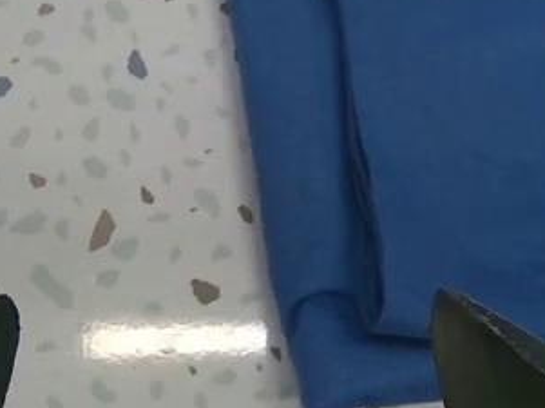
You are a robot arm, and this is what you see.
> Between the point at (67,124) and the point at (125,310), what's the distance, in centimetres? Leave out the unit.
12.4
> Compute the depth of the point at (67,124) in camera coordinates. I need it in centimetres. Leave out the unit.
44.7
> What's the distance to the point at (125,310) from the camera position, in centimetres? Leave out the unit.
42.6
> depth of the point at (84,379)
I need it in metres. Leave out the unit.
0.407
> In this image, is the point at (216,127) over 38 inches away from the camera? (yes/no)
no
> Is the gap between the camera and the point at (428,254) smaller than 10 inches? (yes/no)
no
